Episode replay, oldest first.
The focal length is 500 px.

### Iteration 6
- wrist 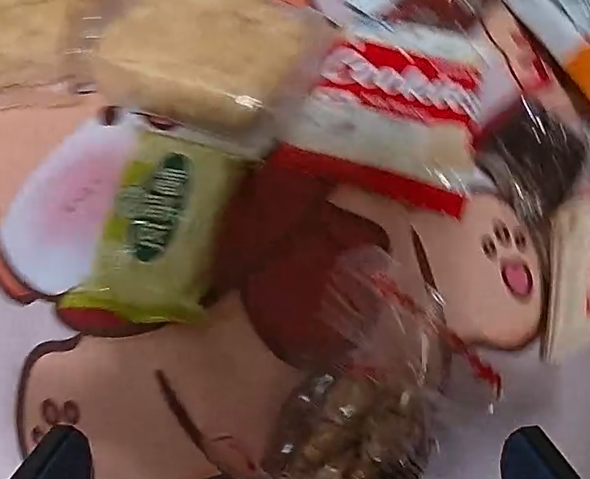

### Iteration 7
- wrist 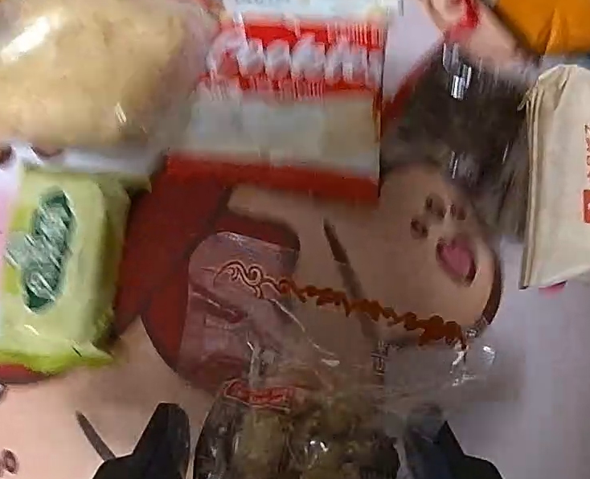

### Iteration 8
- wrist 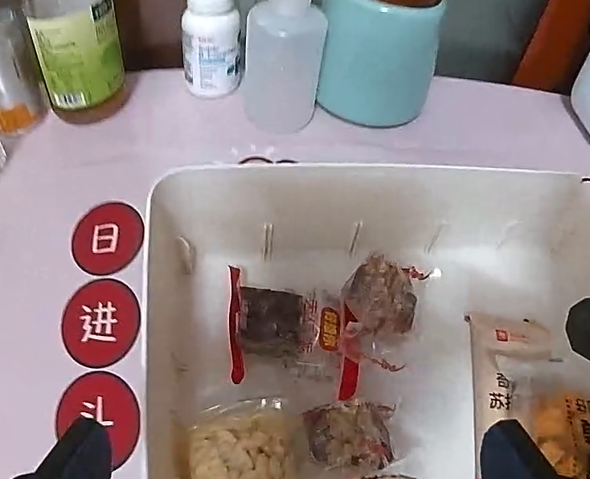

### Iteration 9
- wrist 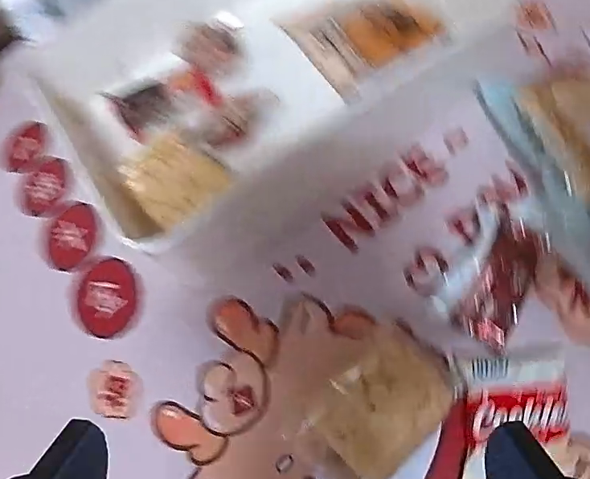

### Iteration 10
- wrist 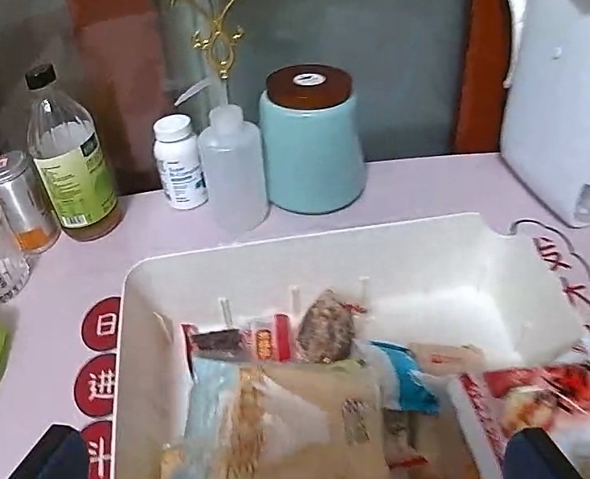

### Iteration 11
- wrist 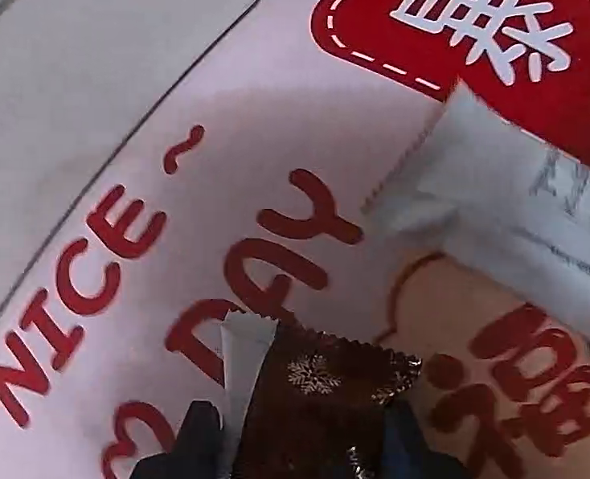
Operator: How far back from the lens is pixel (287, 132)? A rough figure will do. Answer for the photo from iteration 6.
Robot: Close to 177 mm.
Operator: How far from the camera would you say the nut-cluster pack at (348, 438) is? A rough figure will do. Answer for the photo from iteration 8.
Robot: Around 247 mm.
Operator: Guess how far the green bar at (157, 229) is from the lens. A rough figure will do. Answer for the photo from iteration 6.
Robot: I'd estimate 150 mm.
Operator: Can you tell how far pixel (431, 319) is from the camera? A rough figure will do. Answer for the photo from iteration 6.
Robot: 164 mm, roughly.
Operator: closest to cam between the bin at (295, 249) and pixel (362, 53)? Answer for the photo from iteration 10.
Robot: The bin at (295, 249) is closer.
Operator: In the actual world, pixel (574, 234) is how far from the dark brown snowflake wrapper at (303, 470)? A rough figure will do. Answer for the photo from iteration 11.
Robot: I get 88 mm.
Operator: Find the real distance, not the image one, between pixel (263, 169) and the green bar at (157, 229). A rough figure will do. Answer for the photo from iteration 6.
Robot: They're about 48 mm apart.
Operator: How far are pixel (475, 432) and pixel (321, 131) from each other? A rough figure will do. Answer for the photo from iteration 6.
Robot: Somewhere around 118 mm.
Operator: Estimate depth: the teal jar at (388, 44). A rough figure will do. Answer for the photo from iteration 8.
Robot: Somewhere near 359 mm.
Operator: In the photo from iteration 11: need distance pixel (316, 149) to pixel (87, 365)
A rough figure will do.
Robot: I get 103 mm.
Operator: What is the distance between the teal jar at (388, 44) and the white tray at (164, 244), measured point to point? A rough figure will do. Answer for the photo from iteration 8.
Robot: It comes to 231 mm.
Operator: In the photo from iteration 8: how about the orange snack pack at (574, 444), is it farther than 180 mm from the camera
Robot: Yes
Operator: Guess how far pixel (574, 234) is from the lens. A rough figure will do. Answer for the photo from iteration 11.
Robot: Around 107 mm.
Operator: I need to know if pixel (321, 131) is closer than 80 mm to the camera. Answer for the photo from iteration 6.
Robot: No
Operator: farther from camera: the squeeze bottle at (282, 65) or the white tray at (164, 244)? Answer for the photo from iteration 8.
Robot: My answer is the squeeze bottle.
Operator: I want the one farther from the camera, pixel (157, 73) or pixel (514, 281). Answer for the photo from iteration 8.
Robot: Pixel (157, 73) is the more distant one.
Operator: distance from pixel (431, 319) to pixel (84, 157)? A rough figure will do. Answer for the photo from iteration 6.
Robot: It's about 140 mm.
